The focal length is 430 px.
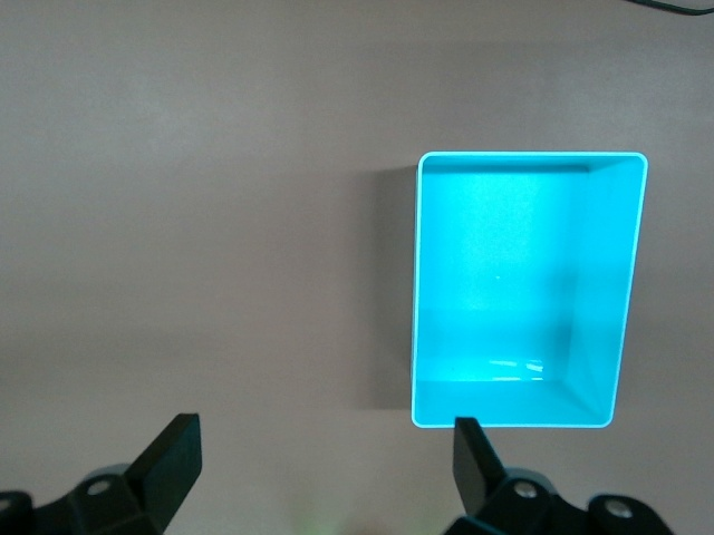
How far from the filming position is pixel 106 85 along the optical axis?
536mm

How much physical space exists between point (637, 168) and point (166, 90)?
0.558m

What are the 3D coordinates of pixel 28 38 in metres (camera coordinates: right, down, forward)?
(-0.407, -0.284, 0.527)

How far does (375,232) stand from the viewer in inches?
22.29

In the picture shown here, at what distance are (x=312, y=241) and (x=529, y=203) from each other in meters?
0.285

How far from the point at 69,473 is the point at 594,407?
749 mm

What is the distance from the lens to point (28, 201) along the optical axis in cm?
56.6

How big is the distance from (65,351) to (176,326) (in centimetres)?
16.9

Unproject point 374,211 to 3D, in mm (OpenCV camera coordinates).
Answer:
(19, -75, 561)

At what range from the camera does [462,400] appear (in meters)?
0.560

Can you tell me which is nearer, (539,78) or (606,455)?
(539,78)

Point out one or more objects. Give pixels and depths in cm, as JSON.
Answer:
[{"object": "bin", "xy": [625, 290], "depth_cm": 48.4}]

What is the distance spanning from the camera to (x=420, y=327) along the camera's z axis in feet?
1.939

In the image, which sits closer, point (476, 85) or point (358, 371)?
point (476, 85)

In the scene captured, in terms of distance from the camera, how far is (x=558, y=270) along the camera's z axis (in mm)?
572

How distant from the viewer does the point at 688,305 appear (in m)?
0.578

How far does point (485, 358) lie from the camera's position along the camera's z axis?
1.960ft

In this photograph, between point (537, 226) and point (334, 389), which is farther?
point (334, 389)
